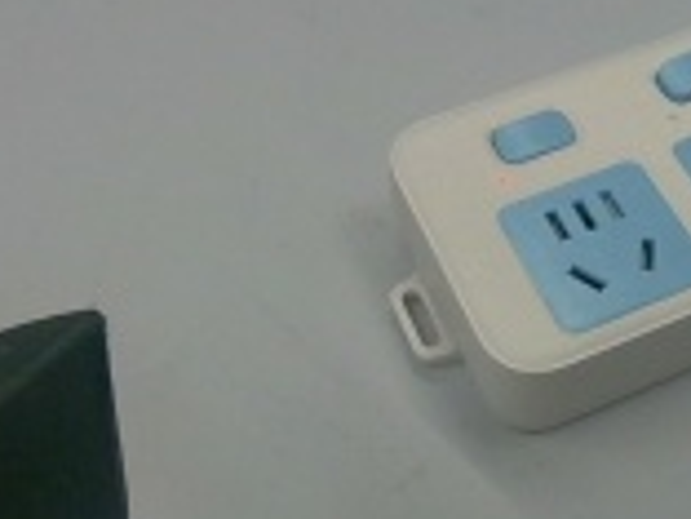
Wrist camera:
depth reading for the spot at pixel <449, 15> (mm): 278
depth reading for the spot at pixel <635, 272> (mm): 185
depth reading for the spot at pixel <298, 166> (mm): 252
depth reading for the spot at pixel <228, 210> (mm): 247
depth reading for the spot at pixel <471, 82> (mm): 262
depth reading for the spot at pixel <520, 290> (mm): 187
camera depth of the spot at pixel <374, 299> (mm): 226
